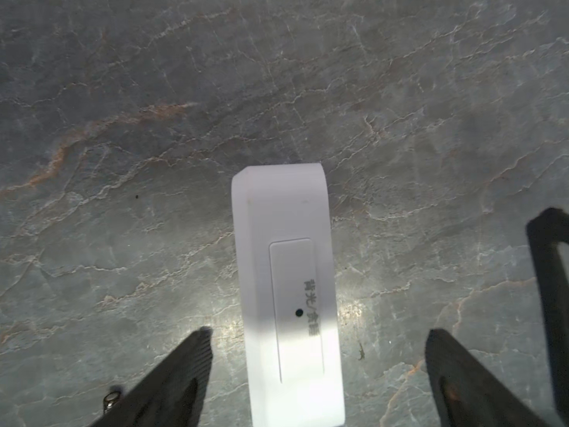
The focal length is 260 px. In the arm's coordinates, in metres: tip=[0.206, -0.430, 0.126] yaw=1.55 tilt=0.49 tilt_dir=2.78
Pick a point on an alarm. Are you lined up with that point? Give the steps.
Alarm: at (287, 274)
Where the gripper would land: (301, 311)
Error right in the image ≈ -0.006 m
Error up in the image ≈ 0.018 m
Image right, in the arm's axes = (cos(yaw), sin(yaw)) = (cos(1.55), sin(1.55)) = (0.021, 1.000)
Image up, in the arm's axes = (-sin(yaw), cos(yaw)) = (-1.000, 0.021)
Move = error right × image right + error up × image up = -0.006 × (0.021, 1.000) + 0.018 × (-1.000, 0.021) = (-0.018, -0.006) m
New position = tip + move = (0.206, -0.430) + (-0.018, -0.006) = (0.188, -0.436) m
Length of the move = √((-0.018)² + (-0.006)²) = 0.019 m
Lined up (within 0.02 m)? 0.019 < 0.02, so yes
